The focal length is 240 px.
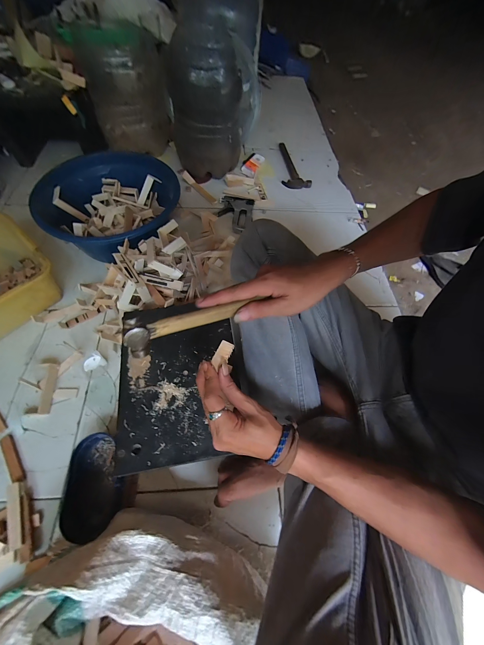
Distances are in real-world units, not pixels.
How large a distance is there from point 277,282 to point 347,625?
1.088 ft

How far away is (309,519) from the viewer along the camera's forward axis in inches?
11.38

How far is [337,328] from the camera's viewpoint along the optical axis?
0.427 metres

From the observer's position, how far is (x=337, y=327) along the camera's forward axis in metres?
0.426

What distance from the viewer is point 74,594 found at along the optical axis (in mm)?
280

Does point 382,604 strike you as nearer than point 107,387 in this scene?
Yes

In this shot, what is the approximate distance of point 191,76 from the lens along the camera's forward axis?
591 mm

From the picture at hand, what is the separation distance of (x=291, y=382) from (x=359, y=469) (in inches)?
6.37

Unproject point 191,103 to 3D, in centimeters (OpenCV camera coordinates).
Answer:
(-13.3, -58.3, 63.4)

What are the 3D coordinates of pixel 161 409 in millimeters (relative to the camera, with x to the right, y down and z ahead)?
(-131, 141, 388)

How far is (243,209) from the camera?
77.8 cm

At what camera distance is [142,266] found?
48.7cm

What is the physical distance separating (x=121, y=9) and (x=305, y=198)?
2.686 feet

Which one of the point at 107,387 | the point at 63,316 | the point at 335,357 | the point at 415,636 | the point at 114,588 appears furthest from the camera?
the point at 63,316

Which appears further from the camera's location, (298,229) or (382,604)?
(298,229)

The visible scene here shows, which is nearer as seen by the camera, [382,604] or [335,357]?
[382,604]

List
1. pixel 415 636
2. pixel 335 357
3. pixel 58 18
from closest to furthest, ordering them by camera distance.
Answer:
pixel 415 636 → pixel 335 357 → pixel 58 18

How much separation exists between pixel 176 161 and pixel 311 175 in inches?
20.29

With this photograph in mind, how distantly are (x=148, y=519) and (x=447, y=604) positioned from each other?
375 millimetres

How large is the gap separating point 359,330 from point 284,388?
0.172m

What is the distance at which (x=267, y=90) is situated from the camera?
47.45 inches

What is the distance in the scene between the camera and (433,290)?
2.751ft

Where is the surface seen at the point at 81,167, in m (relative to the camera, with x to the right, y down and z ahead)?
(-0.438, -0.424, 0.651)
